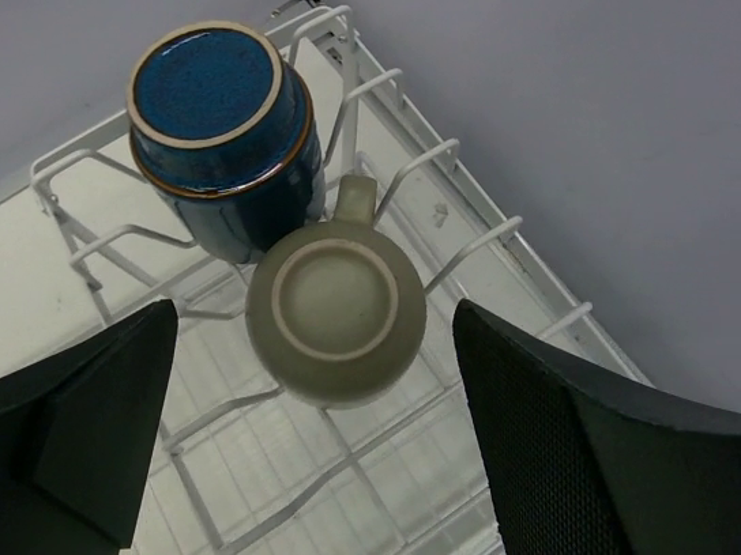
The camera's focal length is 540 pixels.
If you numbered the cup and the navy mug from left to right, which would get number 1: the cup or the navy mug?
the navy mug
To line the cup up vertically with the navy mug in the picture, must the cup slide to the left?
yes
Scanning this photo from top to bottom, which of the cup or the navy mug do you reach last?
the cup
